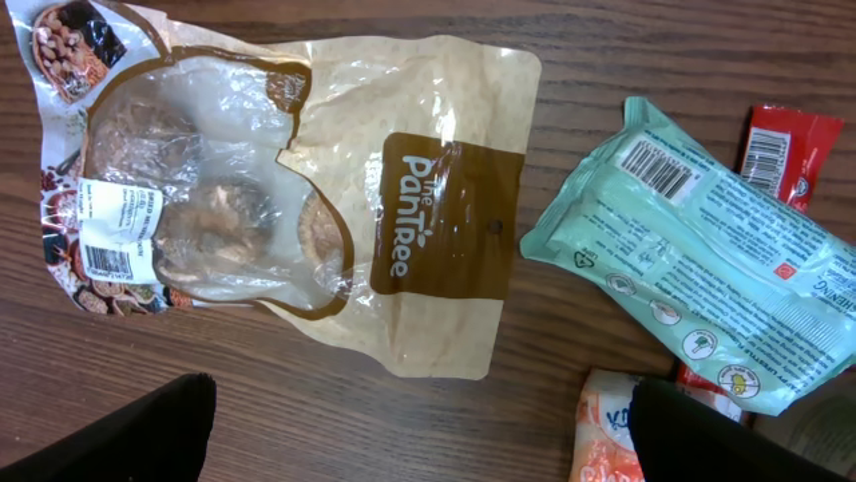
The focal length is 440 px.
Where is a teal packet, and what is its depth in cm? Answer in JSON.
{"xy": [696, 255], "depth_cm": 16.9}
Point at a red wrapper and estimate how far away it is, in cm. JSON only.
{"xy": [783, 149], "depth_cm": 17.8}
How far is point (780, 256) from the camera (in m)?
0.16
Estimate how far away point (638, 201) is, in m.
0.17
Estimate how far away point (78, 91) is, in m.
0.19
